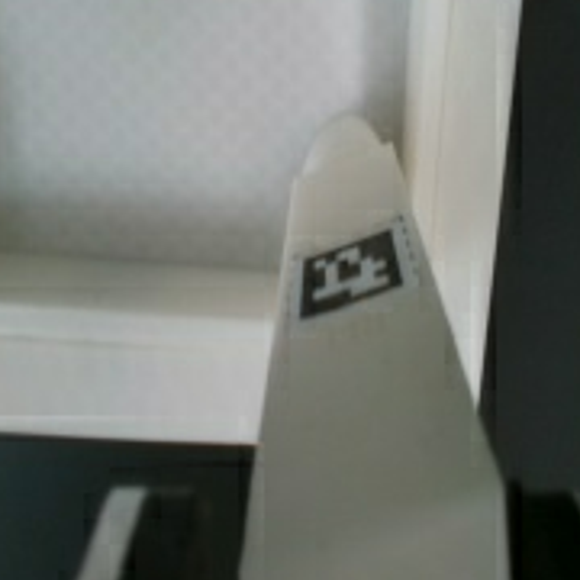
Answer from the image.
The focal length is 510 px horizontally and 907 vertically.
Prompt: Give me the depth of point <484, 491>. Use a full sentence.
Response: The camera depth at point <484, 491> is 0.059 m.

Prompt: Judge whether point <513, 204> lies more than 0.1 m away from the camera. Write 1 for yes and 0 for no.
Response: 1

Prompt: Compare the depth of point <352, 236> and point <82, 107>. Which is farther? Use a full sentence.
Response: When point <352, 236> and point <82, 107> are compared by camera distance, the farther is point <82, 107>.

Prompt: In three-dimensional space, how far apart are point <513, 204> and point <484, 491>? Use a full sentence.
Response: As the crow flies, point <513, 204> to point <484, 491> is 0.142 m.

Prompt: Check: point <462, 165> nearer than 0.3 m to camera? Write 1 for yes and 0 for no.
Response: 1

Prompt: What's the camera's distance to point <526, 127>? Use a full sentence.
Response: Measured from the camera, point <526, 127> is 0.178 m away.

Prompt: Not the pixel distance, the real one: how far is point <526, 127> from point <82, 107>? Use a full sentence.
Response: The actual distance between point <526, 127> and point <82, 107> is close to 0.158 m.

